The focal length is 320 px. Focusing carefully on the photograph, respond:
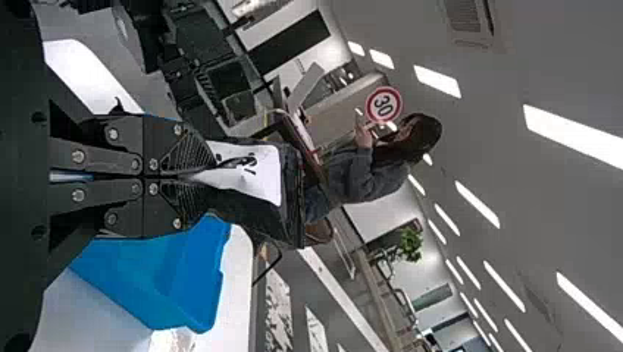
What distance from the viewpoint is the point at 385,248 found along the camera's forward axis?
8.258 metres

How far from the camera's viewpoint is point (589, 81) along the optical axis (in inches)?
87.12

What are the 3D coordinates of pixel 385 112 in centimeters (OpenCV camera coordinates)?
(86.9, -78.3, 397.8)

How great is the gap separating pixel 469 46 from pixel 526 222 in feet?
7.764

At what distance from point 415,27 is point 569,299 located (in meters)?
4.020

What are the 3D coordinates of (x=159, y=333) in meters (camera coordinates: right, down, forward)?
(-0.213, 0.217, 0.430)

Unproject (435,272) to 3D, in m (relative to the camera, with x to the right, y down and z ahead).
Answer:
(3.194, 2.607, 8.485)

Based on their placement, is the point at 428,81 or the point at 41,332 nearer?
the point at 41,332

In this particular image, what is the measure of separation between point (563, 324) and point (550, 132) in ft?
10.767

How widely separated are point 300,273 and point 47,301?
3496 mm

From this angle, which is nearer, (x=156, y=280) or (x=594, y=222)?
(x=156, y=280)

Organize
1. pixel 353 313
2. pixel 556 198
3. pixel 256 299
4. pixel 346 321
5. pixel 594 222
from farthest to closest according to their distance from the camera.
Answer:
pixel 353 313 → pixel 346 321 → pixel 556 198 → pixel 594 222 → pixel 256 299

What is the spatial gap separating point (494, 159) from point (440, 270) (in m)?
5.328

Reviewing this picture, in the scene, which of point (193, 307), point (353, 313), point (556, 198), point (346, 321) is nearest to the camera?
point (193, 307)

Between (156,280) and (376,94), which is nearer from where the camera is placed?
(156,280)

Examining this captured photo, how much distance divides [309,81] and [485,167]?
3767 millimetres

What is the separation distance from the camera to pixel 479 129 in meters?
4.007

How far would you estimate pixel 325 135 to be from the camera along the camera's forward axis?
20.031 ft

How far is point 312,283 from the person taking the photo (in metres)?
3.867

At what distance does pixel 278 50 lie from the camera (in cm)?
684.1

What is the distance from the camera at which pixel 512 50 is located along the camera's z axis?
2.776 m

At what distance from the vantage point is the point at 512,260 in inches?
196.09

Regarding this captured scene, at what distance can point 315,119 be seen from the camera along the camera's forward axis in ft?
19.809
